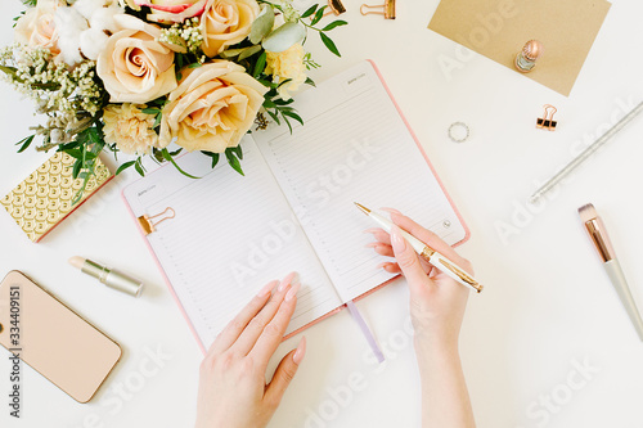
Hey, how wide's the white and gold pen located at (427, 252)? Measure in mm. ~11 millimetres
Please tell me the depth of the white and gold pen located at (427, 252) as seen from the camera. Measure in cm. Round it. ~54 centimetres
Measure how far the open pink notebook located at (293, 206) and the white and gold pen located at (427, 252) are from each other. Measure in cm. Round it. ~14 centimetres
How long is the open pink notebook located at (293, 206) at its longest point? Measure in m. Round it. ~0.29 metres
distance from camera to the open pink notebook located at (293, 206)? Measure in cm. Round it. ~59 centimetres
